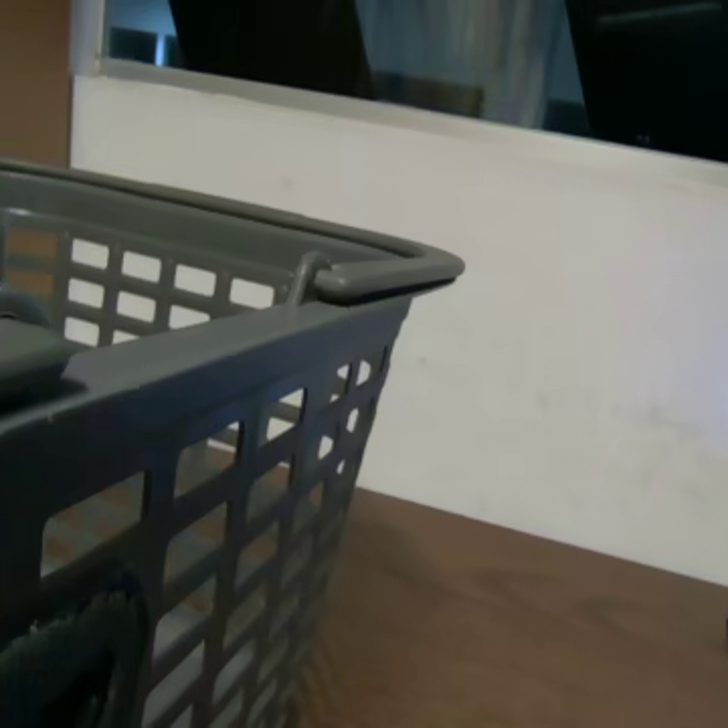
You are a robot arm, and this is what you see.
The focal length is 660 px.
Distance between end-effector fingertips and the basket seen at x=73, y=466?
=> About 2.1 in from the basket seen at x=73, y=466.
